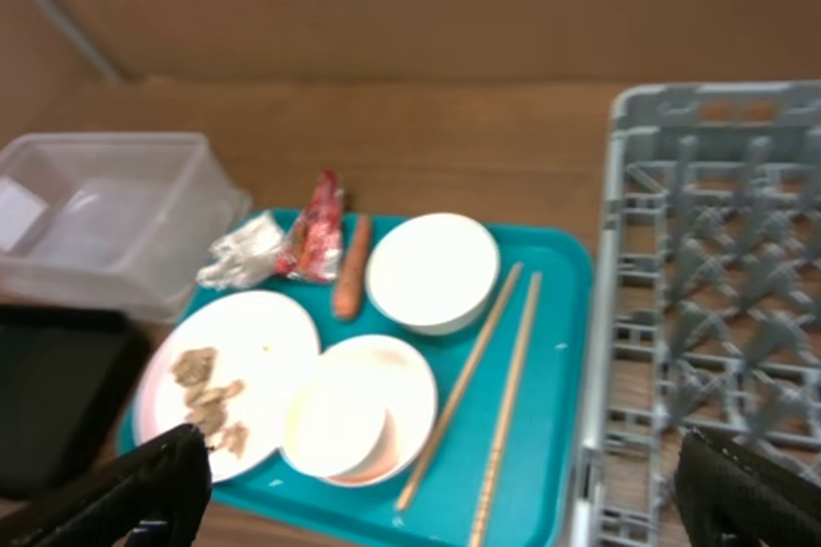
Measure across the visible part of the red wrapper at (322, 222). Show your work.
True size ≈ 12.1 cm
Edge pixels: (303, 280), (337, 178)
Size in the image = √((337 − 303)² + (280 − 178)²) = 108 px
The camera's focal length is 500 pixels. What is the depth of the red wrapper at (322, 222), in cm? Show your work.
Depth = focal length × true size ÷ size in the image = 500 × 12.1 ÷ 108 = 56.0 cm
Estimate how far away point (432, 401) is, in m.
0.374
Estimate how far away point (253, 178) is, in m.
0.654
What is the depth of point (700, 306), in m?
0.411
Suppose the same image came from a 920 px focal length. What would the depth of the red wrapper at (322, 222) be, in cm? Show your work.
Depth = focal length × true size ÷ size in the image = 920 × 12.1 ÷ 108 = 103.1 cm
